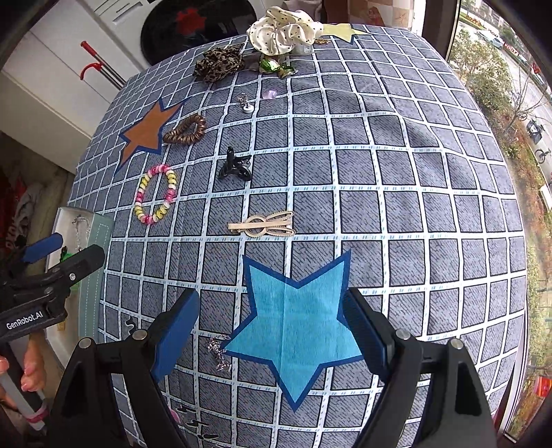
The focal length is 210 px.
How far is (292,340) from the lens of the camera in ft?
0.494

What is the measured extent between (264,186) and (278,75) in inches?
6.67

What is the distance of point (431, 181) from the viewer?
150mm

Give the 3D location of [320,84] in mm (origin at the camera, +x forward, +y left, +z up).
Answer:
(206, -61, 185)

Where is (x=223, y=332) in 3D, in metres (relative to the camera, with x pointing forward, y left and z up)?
(0.164, 0.040, -0.083)

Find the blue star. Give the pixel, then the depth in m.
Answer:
[293,324], 0.154 m

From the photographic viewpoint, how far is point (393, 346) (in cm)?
6.2

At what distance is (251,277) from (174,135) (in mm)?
199

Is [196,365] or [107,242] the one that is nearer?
[196,365]

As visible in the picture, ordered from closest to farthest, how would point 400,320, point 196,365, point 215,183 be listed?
1. point 400,320
2. point 196,365
3. point 215,183

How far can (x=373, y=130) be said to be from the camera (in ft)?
0.576

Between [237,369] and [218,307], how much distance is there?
5.8cm

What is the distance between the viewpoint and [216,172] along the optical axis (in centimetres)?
20.3

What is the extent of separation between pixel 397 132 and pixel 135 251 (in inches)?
12.18

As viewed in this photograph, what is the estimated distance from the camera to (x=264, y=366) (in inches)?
5.89

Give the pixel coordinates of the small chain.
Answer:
(217, 351)

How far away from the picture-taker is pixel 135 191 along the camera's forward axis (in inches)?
9.12

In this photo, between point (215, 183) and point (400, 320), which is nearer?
point (400, 320)

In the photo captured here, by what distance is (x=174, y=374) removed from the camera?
16.4 centimetres
